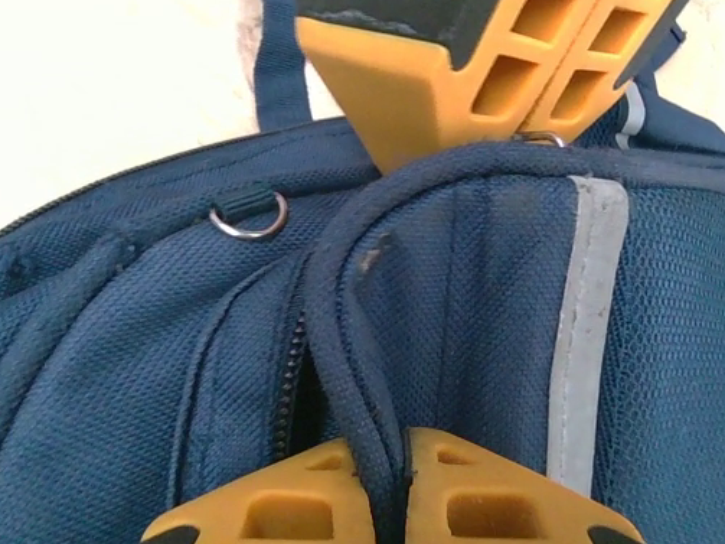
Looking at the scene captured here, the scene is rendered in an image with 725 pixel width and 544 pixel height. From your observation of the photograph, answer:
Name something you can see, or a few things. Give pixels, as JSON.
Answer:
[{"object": "loose metal ring", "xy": [248, 217]}]

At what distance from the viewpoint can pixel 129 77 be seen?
21.5cm

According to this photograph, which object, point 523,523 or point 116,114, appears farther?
point 116,114

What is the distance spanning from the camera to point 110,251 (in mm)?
100

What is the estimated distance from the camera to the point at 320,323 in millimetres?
77

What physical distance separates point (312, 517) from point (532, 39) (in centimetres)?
7.3

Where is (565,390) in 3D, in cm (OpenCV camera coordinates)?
(3.1, 1.8, 8.4)

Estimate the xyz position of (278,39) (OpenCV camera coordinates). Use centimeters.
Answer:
(-3.5, -9.7, 23.7)

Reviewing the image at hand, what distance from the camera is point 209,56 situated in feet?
0.76

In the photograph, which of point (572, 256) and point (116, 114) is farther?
point (116, 114)

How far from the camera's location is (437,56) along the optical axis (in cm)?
7.3

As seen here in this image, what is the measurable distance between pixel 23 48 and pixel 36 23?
0.01 meters

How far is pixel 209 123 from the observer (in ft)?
0.73

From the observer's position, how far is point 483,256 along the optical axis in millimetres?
88

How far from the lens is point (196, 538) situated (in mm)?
63

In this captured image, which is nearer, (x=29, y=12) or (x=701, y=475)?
(x=701, y=475)

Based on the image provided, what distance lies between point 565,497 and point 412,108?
0.06 metres

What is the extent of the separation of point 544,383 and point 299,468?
0.04 meters
